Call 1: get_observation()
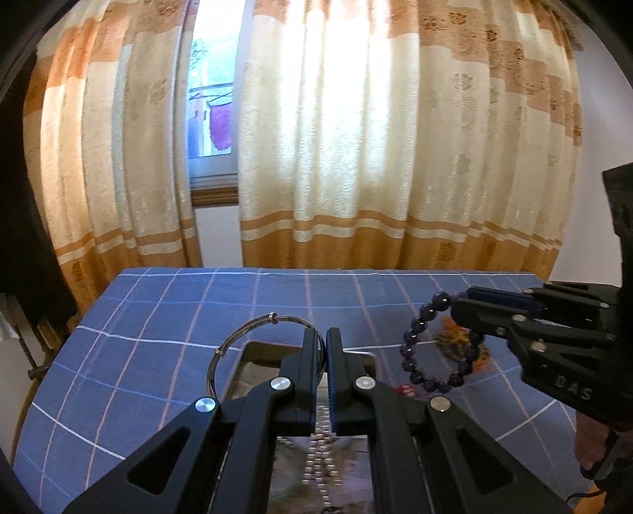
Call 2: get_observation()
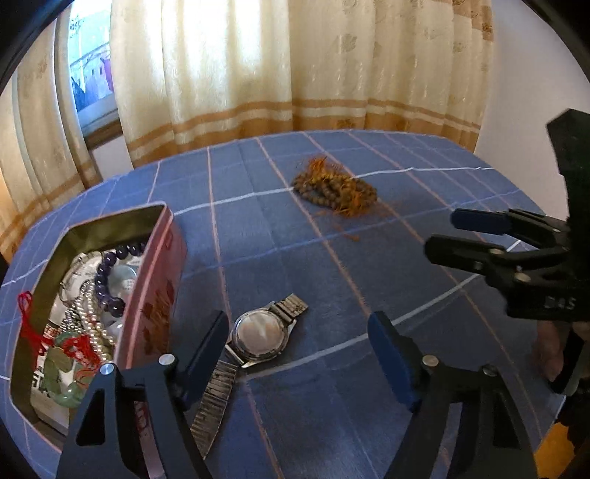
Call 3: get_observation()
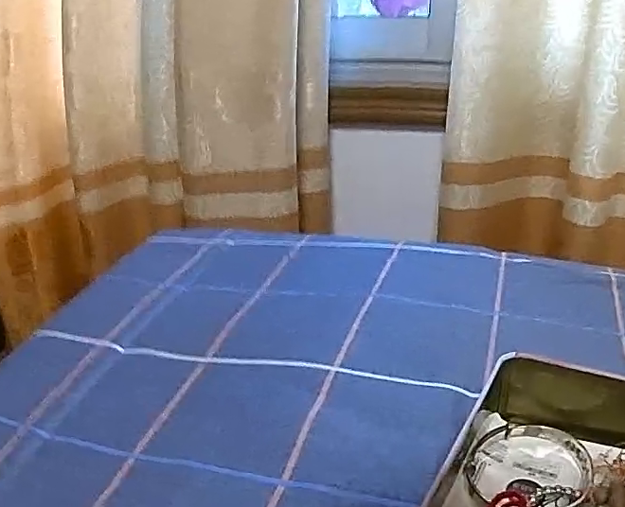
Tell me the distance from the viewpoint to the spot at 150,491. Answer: 26.4 cm.
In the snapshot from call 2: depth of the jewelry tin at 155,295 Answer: 12.3 cm.
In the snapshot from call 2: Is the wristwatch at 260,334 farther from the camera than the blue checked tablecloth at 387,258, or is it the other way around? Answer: The blue checked tablecloth.
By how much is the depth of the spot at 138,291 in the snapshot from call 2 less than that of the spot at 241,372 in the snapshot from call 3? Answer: 24.2 cm.
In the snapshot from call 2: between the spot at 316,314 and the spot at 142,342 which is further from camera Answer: The spot at 316,314.
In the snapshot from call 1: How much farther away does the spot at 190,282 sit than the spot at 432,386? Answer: 25.1 cm.
